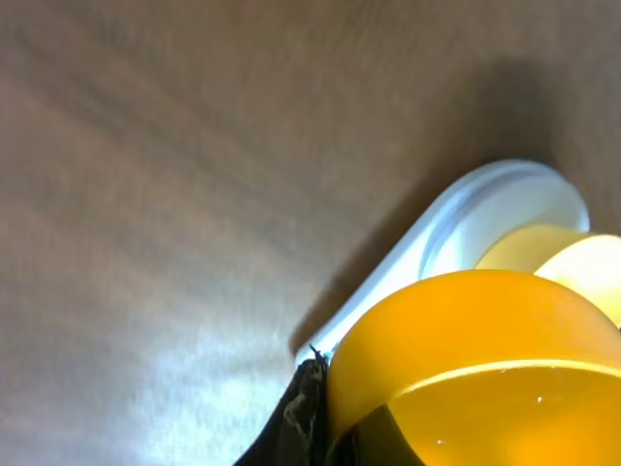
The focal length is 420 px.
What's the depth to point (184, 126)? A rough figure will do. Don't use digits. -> Two hundred fifteen millimetres
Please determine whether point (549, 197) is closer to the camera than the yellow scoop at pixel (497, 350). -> No
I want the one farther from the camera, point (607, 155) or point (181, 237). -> Point (607, 155)
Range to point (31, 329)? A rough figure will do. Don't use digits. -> Two hundred thirty millimetres
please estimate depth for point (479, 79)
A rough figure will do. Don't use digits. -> Two hundred fifty-eight millimetres
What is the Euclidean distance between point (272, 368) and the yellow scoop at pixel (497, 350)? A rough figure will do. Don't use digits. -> Two hundred forty-two millimetres
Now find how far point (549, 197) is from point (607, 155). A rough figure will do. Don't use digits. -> One hundred twelve millimetres
